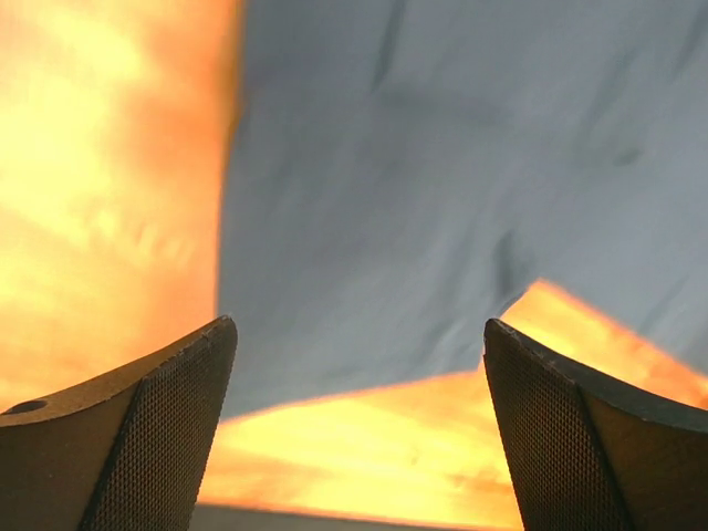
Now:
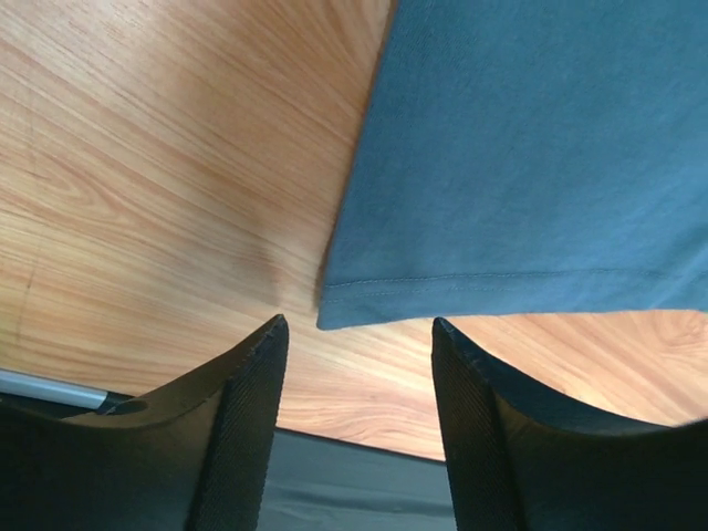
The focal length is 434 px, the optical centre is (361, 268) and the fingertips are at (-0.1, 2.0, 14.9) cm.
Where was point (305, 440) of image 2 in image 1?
[237, 515]
